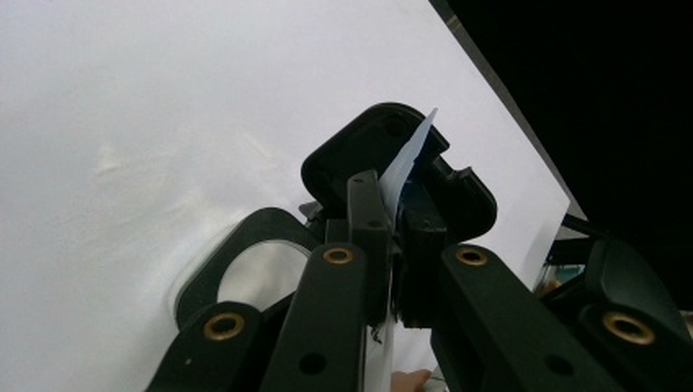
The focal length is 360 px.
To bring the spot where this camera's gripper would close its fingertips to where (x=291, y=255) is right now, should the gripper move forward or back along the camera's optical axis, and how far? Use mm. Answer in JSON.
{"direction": "forward", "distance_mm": 151}

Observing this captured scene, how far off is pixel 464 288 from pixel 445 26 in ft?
1.337

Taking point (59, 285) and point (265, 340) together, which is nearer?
point (265, 340)

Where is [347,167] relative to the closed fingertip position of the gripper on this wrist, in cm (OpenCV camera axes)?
(-1.0, -1.5, 4.6)

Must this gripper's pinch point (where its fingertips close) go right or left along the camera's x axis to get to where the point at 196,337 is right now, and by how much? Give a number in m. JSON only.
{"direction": "left", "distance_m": 0.034}

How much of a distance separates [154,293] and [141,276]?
0.041ft

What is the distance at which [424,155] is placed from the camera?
13.4 cm

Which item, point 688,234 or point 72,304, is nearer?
point 72,304

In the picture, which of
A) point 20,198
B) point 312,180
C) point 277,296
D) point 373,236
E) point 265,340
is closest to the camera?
point 265,340

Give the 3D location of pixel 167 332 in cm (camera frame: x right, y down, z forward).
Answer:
(-10.9, 8.3, 21.4)

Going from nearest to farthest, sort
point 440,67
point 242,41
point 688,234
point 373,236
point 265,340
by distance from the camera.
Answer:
point 265,340 < point 373,236 < point 242,41 < point 440,67 < point 688,234

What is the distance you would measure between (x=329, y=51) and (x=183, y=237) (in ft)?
0.653

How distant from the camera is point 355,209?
0.093 m

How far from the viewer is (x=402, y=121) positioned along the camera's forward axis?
0.118 metres

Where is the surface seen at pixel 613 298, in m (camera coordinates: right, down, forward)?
(0.274, 0.105, 0.361)

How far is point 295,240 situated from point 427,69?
0.900 feet

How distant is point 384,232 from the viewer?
0.084m

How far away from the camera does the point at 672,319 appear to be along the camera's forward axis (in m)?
0.397

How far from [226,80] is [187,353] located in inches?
9.60

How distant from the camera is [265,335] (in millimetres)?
63

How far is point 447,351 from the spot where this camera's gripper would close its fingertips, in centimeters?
4.9

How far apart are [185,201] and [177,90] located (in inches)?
3.07

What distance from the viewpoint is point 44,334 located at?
0.186 metres

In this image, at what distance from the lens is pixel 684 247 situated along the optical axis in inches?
39.72

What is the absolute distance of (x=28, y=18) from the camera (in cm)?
20.8

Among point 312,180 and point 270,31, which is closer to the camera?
point 312,180

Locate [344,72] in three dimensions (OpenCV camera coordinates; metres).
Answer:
(-0.002, -0.111, 0.318)
